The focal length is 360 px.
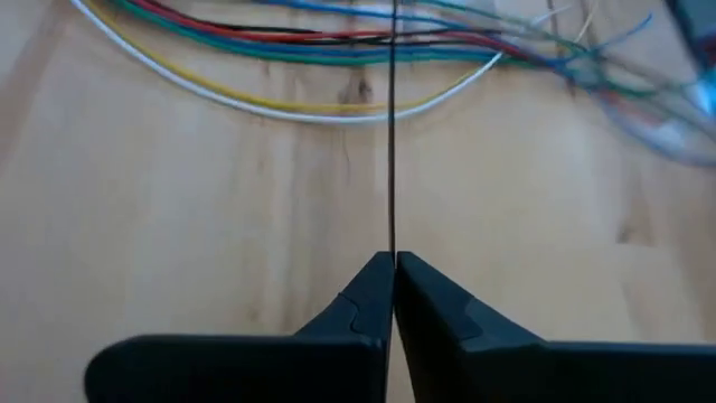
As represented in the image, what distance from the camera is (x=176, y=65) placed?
0.147 metres

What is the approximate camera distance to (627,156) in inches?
7.96

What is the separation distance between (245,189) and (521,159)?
0.431 feet

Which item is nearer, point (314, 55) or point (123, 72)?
point (123, 72)

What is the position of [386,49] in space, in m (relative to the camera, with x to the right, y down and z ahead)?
(0.013, -0.078, 0.181)

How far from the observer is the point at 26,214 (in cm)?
11.3

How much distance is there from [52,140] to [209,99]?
54mm

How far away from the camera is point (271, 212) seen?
0.443 feet

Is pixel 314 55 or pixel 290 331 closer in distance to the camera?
pixel 290 331

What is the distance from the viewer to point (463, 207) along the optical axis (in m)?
0.159

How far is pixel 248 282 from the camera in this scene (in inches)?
4.88

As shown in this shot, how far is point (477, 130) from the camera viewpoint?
17.8 cm

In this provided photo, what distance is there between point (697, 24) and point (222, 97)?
1.161 ft

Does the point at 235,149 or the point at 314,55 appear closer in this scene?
the point at 235,149

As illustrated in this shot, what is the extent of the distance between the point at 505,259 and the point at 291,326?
9.3cm

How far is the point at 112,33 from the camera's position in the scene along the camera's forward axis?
14.4 centimetres

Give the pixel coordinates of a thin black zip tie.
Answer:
[392,133]

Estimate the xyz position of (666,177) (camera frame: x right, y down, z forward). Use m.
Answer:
(0.174, -0.016, 0.204)
